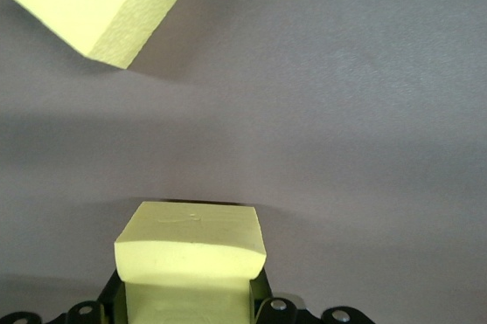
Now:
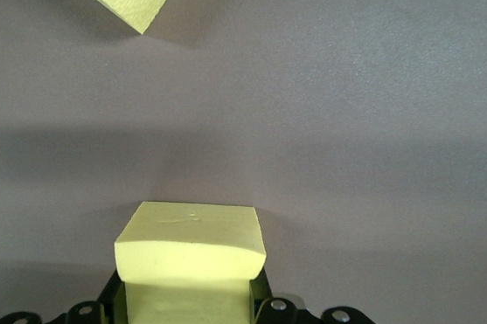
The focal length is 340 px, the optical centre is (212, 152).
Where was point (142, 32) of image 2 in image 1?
[125, 68]
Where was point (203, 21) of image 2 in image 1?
[183, 58]
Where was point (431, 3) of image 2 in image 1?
[393, 50]
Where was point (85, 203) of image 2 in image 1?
[70, 221]
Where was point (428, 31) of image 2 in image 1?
[390, 75]
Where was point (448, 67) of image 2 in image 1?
[407, 108]
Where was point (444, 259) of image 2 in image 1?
[399, 281]
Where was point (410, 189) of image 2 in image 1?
[370, 217]
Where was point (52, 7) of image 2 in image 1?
[41, 40]
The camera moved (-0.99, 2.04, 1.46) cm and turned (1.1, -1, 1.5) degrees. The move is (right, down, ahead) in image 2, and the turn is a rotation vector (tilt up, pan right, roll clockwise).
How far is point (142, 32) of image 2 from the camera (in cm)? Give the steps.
Match in image 1: (125, 68)
Lens distortion: small
Corrected for the turn = (125, 68) rotated by (-1.1, 1, -1.5) degrees = (130, 77)
Parallax in y = 77 − 32 = 45 px
Pixels from centre = 77 − 152 = -75 px
Depth = (focal length × move down − pixels from centre × move ahead) ÷ parallax = (340 × 2.04 − (-75) × 1.46) ÷ 45 = (693.6 − (-109.5)) ÷ 45 = 803.1 ÷ 45 = 17.8 cm
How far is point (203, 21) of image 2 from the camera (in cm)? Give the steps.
Match in image 1: (183, 58)
Lens distortion: small
Corrected for the turn = (183, 58) rotated by (-1.1, 1, -1.5) degrees = (187, 66)
Parallax in y = 66 − 21 = 45 px
Pixels from centre = 66 − 152 = -86 px
Depth = (focal length × move down − pixels from centre × move ahead) ÷ parallax = (340 × 2.04 − (-86) × 1.46) ÷ 45 = (693.6 − (-125.56)) ÷ 45 = 819.16 ÷ 45 = 18.2 cm
